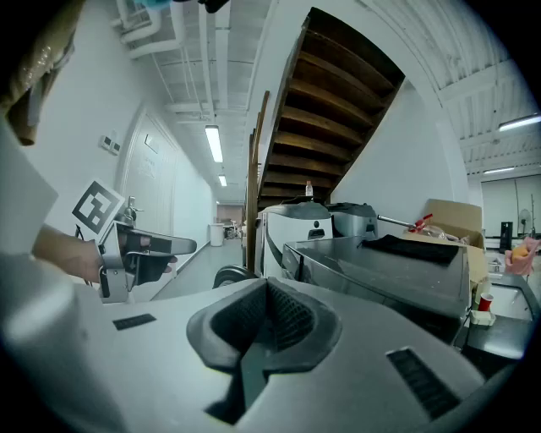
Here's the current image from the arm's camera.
- The point at x=177, y=122 is how far from the camera?
- Approximately 143.6 cm.
- Check whether the distance from the camera to the point at x=362, y=121 is below 80 cm. Return a boolean.
- False
- How distant is the point at x=372, y=192 from the point at x=353, y=172?
- Somewhere around 40.3 cm.
